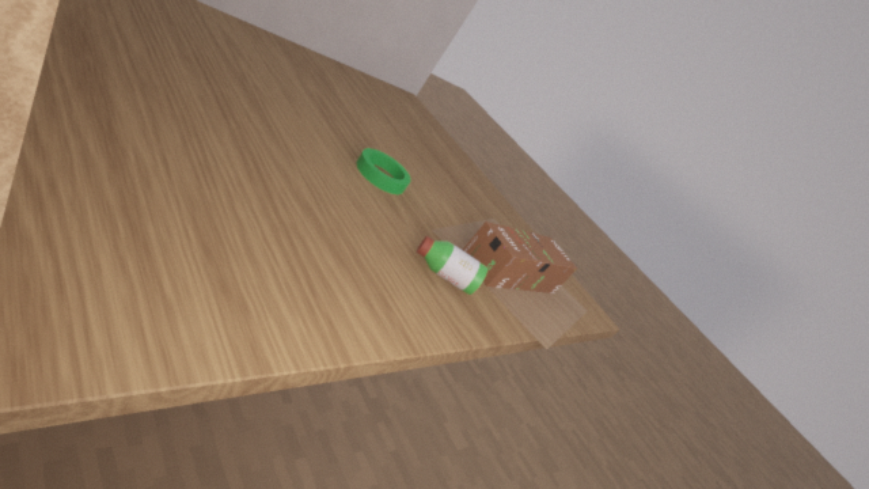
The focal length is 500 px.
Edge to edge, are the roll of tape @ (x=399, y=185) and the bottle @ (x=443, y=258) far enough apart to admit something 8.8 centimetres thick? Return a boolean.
True

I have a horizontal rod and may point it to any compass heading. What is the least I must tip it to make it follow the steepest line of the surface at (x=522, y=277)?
90°

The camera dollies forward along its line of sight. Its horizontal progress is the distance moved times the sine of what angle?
65°

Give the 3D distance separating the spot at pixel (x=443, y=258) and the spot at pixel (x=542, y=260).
22.5 centimetres

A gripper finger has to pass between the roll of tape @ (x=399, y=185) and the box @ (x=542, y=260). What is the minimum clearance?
15.4 centimetres

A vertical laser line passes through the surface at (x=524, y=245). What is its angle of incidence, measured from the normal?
0°

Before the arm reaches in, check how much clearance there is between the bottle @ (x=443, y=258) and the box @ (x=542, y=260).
4.3 centimetres

